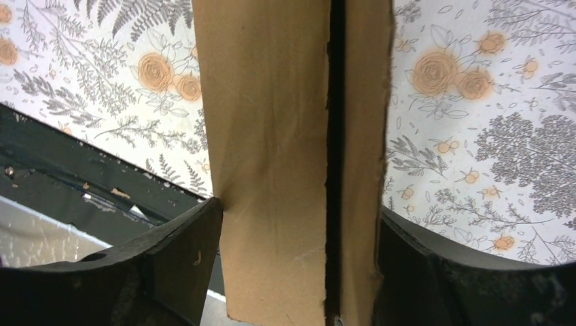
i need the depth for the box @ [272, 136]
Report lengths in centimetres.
13.1

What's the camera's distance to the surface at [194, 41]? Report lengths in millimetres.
301

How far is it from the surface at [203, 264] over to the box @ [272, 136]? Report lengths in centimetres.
6.1

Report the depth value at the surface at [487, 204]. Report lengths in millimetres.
324

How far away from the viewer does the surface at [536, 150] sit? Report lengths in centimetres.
30.1

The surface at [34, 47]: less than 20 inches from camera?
Yes.

